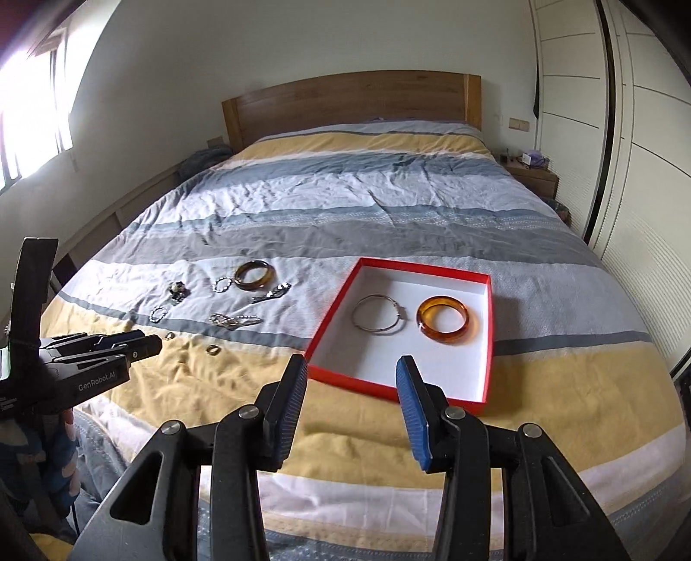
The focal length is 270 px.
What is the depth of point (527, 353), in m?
0.29
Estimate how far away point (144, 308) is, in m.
0.43
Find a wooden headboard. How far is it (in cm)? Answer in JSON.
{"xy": [378, 94], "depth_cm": 138.0}
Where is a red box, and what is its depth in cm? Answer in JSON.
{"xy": [346, 357], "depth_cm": 33.0}
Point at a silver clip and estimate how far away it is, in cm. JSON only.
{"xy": [284, 287], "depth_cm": 44.7}
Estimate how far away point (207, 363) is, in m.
0.33
